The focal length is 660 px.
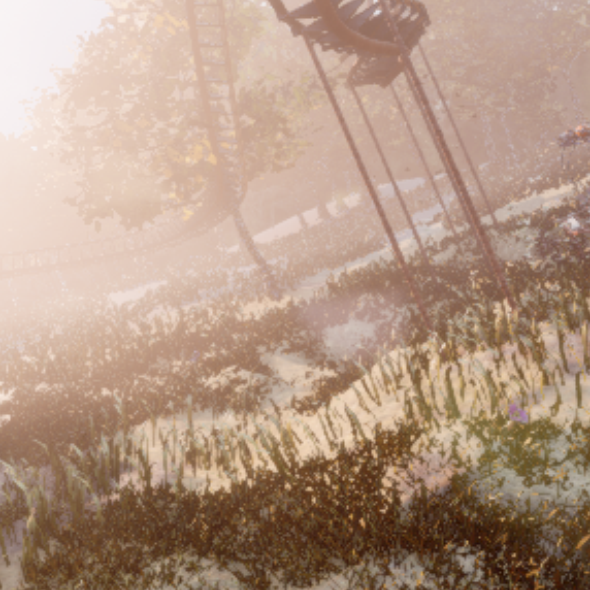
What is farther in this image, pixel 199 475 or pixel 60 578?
pixel 199 475

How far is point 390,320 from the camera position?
25.7m

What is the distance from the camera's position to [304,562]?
33.3 feet

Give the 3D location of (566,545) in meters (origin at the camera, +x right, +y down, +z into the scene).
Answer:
(3.39, 3.16, 9.18)

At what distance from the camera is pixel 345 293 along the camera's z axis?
91.9ft

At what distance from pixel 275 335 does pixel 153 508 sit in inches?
522

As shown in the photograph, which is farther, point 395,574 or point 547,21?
point 547,21

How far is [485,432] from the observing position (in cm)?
1149

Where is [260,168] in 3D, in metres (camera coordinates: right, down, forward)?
(-2.37, -8.10, 41.07)

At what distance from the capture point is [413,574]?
8.30 metres

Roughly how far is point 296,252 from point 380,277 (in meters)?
31.1

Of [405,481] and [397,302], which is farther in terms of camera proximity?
[397,302]

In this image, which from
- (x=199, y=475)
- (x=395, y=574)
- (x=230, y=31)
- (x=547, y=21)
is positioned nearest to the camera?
(x=395, y=574)

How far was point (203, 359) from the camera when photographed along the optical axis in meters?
28.4

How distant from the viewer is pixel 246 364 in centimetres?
2261

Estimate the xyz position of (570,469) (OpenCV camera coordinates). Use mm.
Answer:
(4040, 2560, 10691)

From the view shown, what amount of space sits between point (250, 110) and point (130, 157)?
29.6 feet

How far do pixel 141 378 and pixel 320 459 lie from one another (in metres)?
15.5

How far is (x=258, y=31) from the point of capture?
117 ft

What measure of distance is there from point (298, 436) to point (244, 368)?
694cm

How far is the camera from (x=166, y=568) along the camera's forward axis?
33.6ft

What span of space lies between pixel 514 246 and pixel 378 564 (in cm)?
2396

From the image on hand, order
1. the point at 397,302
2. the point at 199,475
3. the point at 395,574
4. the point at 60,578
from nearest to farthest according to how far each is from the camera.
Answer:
the point at 395,574
the point at 60,578
the point at 199,475
the point at 397,302
